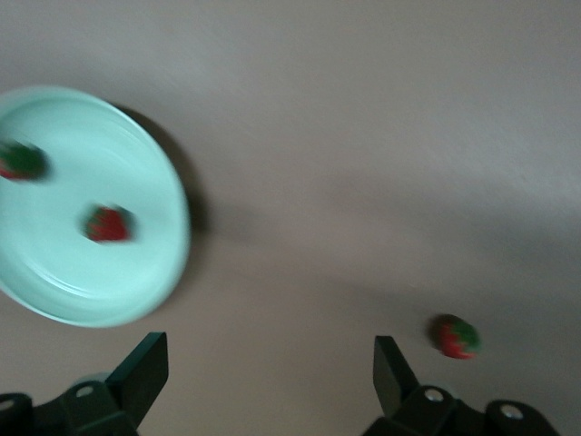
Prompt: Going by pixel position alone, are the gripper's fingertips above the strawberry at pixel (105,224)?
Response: No.

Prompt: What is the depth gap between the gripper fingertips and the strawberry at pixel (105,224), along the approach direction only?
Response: 12.4 cm.

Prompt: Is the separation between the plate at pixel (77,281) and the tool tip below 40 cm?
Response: Yes.

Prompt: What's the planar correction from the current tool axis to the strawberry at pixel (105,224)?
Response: Left by 14.2 cm, up by 4.9 cm.

